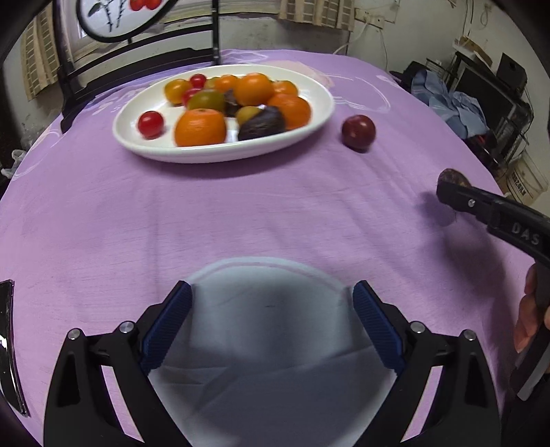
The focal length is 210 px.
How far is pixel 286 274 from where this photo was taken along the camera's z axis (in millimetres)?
128

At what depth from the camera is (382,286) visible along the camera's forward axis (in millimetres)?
126

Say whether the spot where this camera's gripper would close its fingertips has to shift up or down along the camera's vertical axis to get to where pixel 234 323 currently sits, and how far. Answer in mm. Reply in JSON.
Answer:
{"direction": "down", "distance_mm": 20}

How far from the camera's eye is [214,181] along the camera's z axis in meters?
0.17

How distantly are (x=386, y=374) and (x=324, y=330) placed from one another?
0.177ft

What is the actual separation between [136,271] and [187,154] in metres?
0.09

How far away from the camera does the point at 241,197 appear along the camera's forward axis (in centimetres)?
15.8

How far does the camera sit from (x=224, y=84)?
21.7cm

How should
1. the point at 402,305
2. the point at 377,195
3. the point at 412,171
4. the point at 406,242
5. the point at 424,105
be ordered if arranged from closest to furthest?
the point at 402,305, the point at 406,242, the point at 377,195, the point at 412,171, the point at 424,105

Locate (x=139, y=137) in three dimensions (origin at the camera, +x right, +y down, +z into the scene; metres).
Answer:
(-0.144, -0.097, 0.182)

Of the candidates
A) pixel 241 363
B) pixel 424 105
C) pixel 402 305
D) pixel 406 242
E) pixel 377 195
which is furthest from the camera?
pixel 424 105

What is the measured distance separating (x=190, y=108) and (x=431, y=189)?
268 mm

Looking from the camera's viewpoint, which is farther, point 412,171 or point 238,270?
point 412,171

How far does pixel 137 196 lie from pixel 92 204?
55 mm

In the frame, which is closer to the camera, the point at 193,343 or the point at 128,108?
the point at 193,343

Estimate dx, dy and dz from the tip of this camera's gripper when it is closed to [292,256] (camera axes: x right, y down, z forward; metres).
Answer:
(0.014, -0.015, 0.004)

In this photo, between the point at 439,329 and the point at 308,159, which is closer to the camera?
the point at 439,329

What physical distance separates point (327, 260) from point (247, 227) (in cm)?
5.8

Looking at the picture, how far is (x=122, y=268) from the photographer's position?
11.9 cm

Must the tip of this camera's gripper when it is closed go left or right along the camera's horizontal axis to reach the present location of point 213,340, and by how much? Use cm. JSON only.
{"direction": "left", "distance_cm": 3.3}

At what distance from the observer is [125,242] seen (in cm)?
12.9

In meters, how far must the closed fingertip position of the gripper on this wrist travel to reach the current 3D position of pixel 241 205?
0.06

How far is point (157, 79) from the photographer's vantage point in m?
0.30

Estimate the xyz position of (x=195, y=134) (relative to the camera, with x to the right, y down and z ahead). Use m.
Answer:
(-0.057, -0.068, 0.139)

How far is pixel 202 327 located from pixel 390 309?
0.10 meters

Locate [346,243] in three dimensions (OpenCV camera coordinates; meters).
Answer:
(0.053, 0.012, 0.142)

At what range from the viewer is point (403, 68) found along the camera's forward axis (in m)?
0.84
